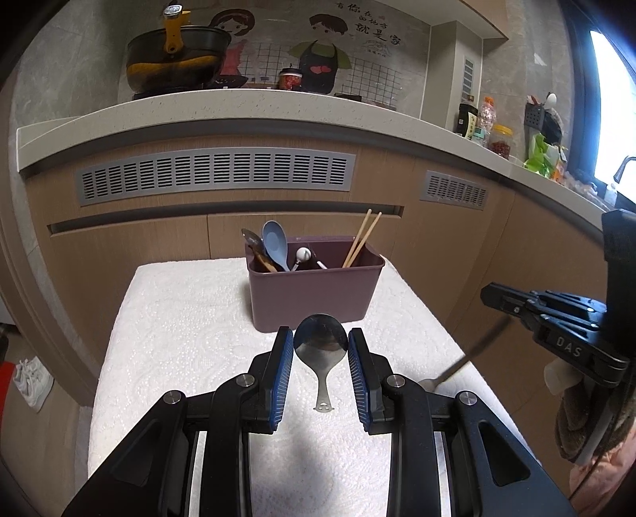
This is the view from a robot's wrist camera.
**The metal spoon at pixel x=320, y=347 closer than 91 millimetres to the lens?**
No.

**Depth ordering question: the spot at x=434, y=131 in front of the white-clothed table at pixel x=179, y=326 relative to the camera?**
No.

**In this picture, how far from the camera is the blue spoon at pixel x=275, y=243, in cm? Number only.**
34.4

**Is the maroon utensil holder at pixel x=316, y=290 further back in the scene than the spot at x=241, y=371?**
Yes.

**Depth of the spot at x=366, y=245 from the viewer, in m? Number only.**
0.382

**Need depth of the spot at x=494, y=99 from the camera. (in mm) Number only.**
680

